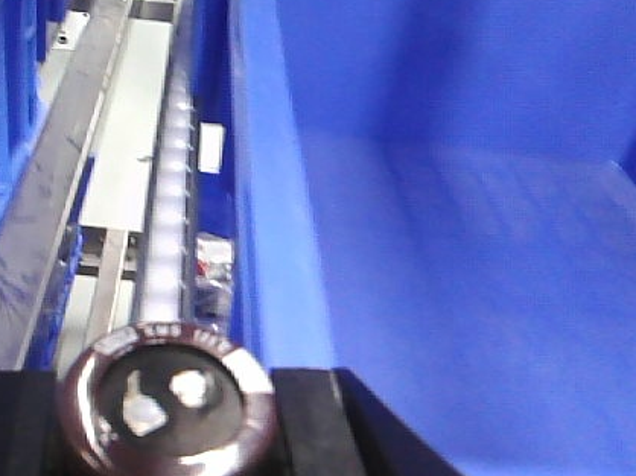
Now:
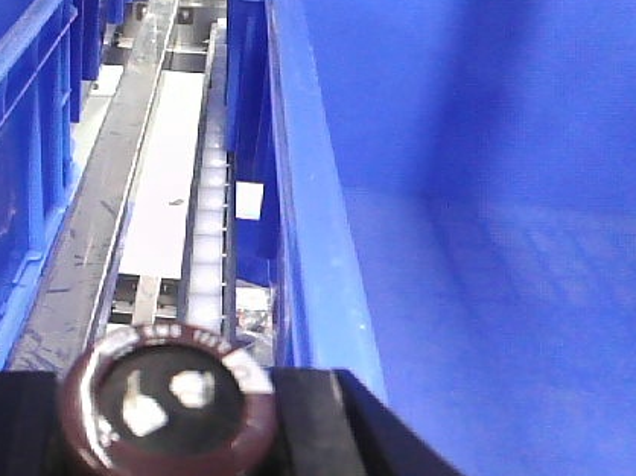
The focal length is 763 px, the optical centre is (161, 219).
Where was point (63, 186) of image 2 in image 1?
[29, 121]
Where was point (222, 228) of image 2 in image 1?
[186, 168]
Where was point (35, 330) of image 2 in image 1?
[1, 256]
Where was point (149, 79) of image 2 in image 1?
[116, 22]
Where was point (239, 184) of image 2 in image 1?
[203, 127]
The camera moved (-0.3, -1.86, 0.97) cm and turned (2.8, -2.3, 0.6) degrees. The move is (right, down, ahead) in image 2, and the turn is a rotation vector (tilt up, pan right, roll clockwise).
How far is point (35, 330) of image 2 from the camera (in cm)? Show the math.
In image 1: (1, 256)
Lens distortion: small
Without the rotation = (1, 256) rotated by (-2.8, 2.3, -0.6) degrees = (33, 295)
Parallax in y = 295 - 330 = -35 px
Pixels from centre = 295 - 219 = 76 px
Depth = (focal length * move down - pixels from centre * move ahead) / parallax = (763 * (-1.86) - 76 * 0.97) / (-35) = (-1419.18 - 73.72) / (-35) = -1492.9 / (-35) = 42.7 cm
